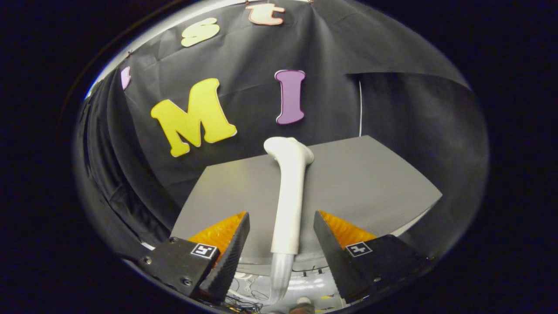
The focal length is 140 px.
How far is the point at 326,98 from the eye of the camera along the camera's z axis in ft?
1.925

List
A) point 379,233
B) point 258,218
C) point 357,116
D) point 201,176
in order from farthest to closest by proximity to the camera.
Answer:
point 357,116, point 201,176, point 258,218, point 379,233

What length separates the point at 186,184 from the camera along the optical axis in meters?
0.625

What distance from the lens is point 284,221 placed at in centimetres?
15.0

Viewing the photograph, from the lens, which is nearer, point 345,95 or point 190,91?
point 190,91

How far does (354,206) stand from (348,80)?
0.614 meters

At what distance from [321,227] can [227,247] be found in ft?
0.305

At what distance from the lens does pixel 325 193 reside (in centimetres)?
22.3

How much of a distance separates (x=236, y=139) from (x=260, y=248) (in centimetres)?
55.0

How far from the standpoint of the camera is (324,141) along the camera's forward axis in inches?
28.60

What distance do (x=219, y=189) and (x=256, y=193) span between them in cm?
9.8

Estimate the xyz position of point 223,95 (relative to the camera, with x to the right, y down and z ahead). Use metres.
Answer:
(-0.245, -0.301, 0.488)

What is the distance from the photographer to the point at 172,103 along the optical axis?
40.1 cm

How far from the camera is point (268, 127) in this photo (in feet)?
2.092

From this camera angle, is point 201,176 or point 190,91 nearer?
point 201,176

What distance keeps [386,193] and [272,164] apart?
0.870 feet

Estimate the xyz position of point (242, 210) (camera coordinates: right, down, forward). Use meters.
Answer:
(-0.071, 0.102, 0.222)

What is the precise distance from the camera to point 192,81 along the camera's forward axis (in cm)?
40.2

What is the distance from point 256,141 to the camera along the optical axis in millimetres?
651

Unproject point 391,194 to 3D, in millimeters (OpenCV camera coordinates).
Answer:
(185, 69, 177)

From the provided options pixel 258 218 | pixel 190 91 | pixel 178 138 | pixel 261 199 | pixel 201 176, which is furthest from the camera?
pixel 178 138

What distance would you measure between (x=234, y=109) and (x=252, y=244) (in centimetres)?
56.0

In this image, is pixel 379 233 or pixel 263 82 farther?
pixel 263 82
